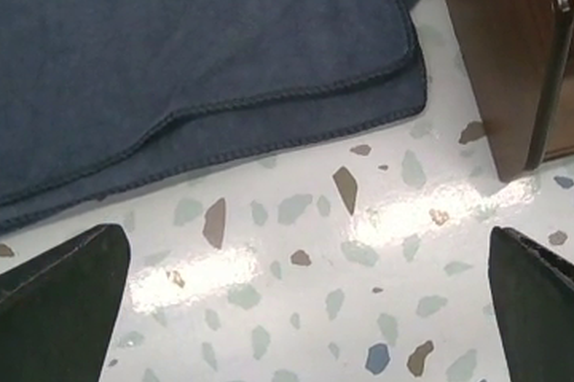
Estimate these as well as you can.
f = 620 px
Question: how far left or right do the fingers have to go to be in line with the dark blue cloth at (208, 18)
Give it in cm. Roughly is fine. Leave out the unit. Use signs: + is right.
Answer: -7

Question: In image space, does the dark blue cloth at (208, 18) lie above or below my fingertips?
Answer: Above

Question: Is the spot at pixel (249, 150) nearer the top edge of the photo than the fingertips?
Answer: Yes

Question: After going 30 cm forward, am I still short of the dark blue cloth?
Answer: No

